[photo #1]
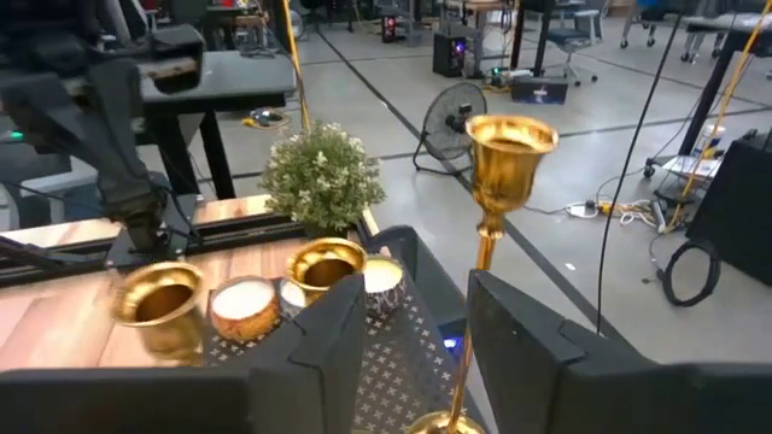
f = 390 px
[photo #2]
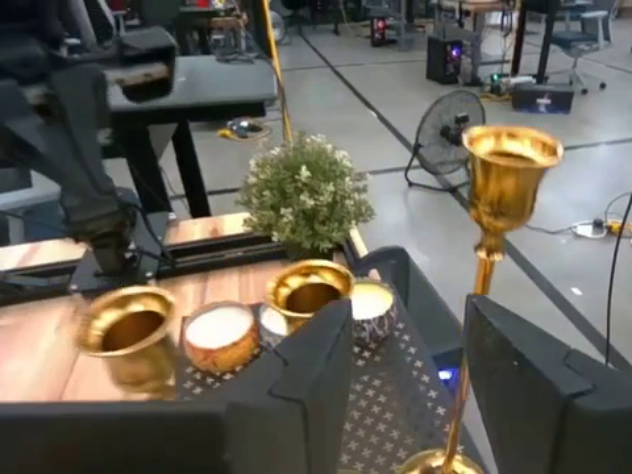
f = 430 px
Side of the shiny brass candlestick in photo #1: left.
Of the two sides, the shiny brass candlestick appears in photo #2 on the left.
